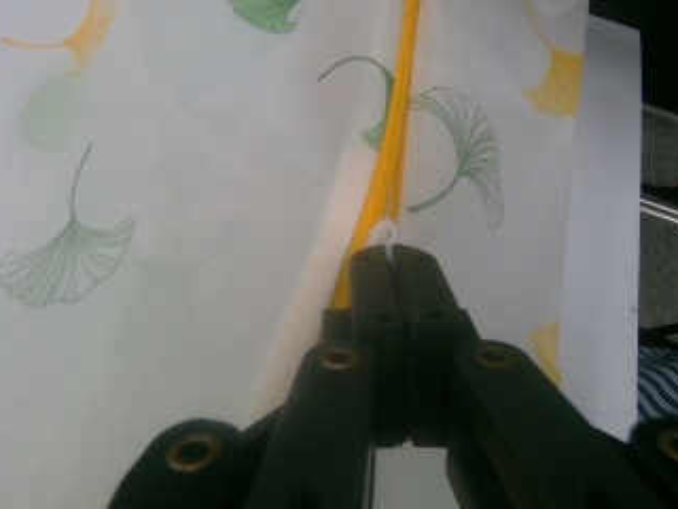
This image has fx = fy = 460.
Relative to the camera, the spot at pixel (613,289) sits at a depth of 19 cm.
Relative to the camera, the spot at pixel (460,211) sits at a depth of 19 cm.
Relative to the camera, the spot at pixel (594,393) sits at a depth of 17 cm.
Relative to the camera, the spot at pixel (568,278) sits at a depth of 19 cm.
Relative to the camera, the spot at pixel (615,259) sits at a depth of 20 cm.
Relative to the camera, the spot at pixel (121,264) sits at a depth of 17 cm.
